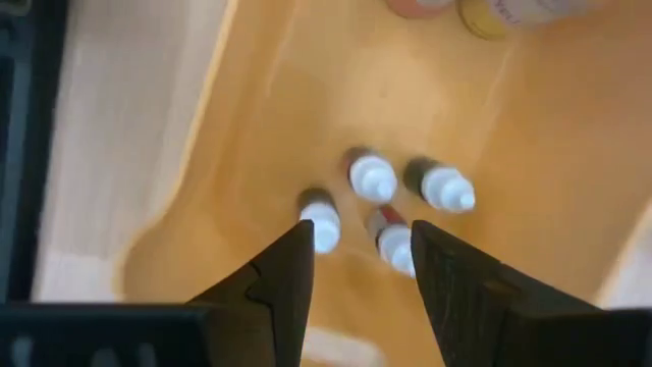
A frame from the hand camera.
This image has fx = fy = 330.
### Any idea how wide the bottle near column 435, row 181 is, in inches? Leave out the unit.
0.7

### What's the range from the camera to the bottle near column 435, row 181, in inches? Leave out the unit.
5.8

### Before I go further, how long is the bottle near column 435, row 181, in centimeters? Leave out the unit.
3.6

